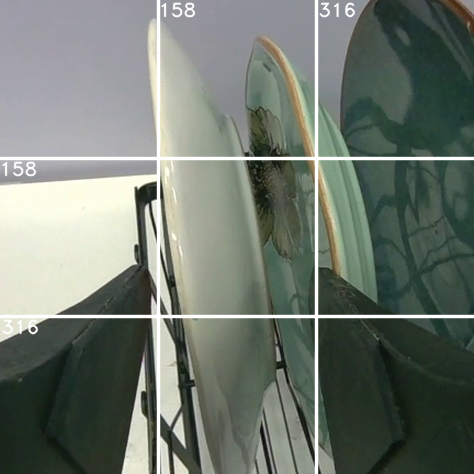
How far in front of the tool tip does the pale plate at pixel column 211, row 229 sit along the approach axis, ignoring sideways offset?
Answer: 0.9 cm.
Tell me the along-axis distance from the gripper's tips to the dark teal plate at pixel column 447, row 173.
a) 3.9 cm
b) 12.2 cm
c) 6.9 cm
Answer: c)
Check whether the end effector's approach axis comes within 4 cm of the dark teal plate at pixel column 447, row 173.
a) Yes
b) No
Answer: b)
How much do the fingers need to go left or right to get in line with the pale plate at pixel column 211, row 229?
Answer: 0.6 cm left.
